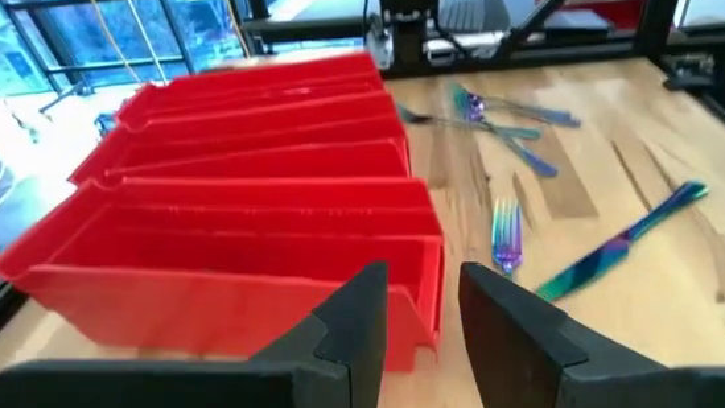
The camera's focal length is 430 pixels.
1. I want to know how far the teal knife at (620, 239) is from the camera.
36.2 cm
2. I want to know how far the spot at pixel (8, 86) is from the camera.
367.1 cm
3. I want to know how far the small fork at (505, 234) is from the camera.
38.8 cm
4. I want to know how far the spot at pixel (132, 40) is from the camera.
341.7 cm
5. I want to know how far the spot at pixel (524, 157) is from the camera.
48.3 cm
6. I want to know how far the spot at pixel (78, 260) is from the camera.
34.7 cm
7. Compare the spot at pixel (342, 152) with the spot at pixel (445, 143): which one is closer to the camera?
the spot at pixel (342, 152)
